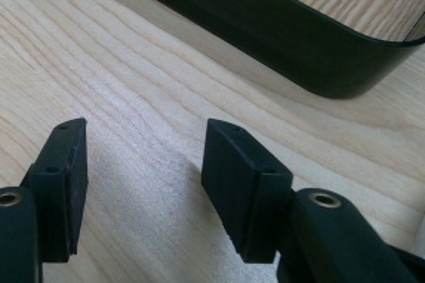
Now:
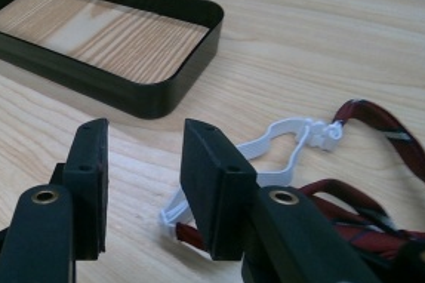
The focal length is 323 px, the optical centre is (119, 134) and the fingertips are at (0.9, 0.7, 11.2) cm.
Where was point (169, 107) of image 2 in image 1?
[363, 87]
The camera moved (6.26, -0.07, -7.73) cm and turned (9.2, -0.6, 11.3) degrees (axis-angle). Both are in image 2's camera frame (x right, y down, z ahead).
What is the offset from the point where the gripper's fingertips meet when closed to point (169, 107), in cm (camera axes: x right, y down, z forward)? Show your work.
In image 1: (363, 87)
Lens distortion: small
With the camera's turn undone = (363, 87) rotated by (-9.2, 0.6, -11.3) degrees = (354, 92)
Shift in x = 354 − 169 = 185 px
Pixels from centre = 354 − 119 = 235 px
Depth = (focal length × move right − pixels from centre × move ahead) / shift = (323 × 6.26 − 235 × (-7.73)) / 185 = (2021.98 − (-1816.55)) / 185 = 3838.53 / 185 = 20.7 cm
Right of the camera = (x − centre x) × depth / focal length = (169 − 119) × 20.7 / 323 = 3.2 cm
Down from the camera = (y − centre y) × depth / focal length = (107 − 134) × 20.7 / 323 = -1.7 cm
From the fingertips = (right, down, depth) − fingertips = (3.2, -1.7, 20.7) − (0.9, 0.7, 11.2) = (2.3, -2.4, 9.5) cm
Would the fingertips close on that exact spot? no
